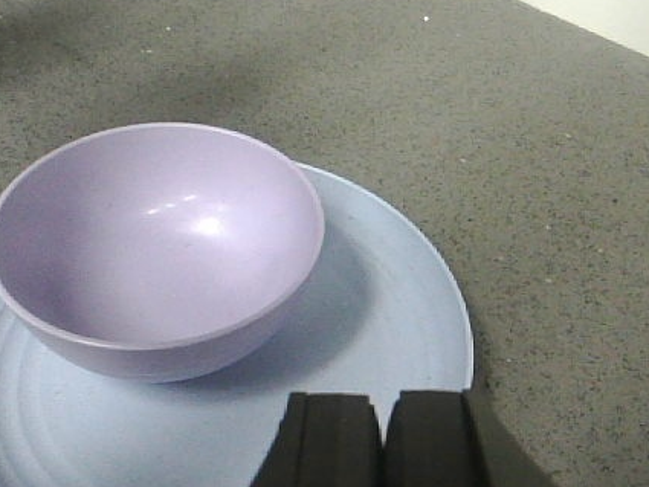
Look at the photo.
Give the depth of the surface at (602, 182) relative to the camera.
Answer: 45.8 cm
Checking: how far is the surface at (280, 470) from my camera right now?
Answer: 9.2 cm
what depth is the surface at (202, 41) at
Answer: 52.3 cm
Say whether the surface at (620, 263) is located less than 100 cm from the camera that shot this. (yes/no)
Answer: Yes
